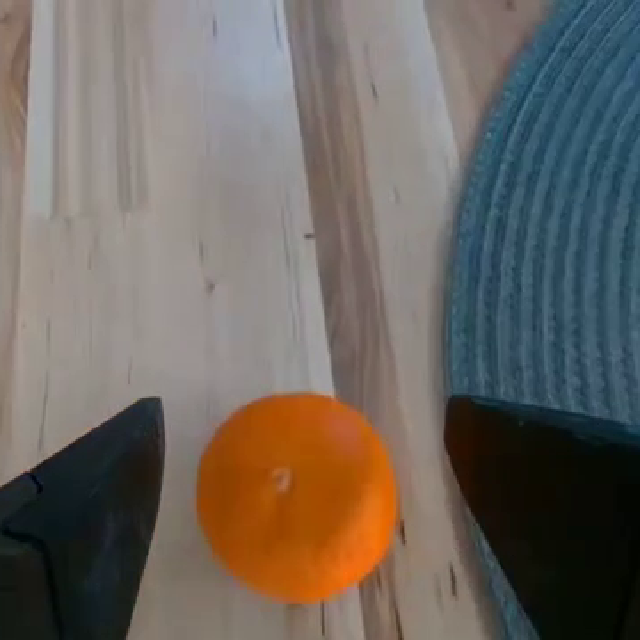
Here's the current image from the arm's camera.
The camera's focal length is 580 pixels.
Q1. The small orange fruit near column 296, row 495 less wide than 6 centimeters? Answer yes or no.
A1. Yes.

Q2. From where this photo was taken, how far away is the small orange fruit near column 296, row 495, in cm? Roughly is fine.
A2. 11

